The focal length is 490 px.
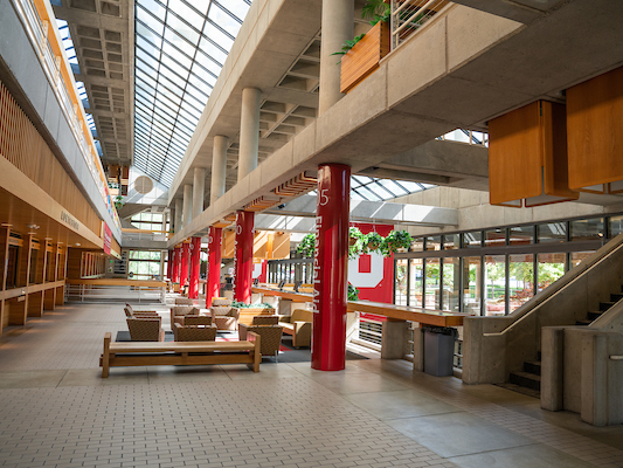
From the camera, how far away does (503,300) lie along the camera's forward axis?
1449cm

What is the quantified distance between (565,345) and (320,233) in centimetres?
408

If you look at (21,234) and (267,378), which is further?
(21,234)

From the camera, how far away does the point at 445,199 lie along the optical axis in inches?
671

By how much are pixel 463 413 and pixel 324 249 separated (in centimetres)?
354

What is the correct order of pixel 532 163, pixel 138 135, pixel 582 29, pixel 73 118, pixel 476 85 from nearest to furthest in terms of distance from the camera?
pixel 582 29, pixel 476 85, pixel 532 163, pixel 73 118, pixel 138 135

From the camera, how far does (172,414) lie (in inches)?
215

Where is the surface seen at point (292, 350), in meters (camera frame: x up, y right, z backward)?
(-2.53, -0.41, -10.60)

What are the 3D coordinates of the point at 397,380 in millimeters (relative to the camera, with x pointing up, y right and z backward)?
(-2285, 1349, -7548)

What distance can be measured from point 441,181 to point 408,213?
5.83 metres

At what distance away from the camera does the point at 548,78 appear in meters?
4.67

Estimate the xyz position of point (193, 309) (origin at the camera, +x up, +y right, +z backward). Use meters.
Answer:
(-2.14, -3.35, -13.87)

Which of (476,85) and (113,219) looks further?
(113,219)

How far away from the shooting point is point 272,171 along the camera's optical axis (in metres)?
10.0

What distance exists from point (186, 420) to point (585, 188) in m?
5.34

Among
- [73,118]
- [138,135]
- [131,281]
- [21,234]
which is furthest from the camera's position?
[138,135]

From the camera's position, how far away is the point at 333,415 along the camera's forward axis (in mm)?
5586

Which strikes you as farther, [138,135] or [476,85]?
[138,135]

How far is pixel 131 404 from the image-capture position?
5846mm

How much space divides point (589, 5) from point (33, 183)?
755 cm

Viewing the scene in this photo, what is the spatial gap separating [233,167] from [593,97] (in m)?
23.6

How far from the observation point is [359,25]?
12.0 metres

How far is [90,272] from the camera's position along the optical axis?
36.1 metres
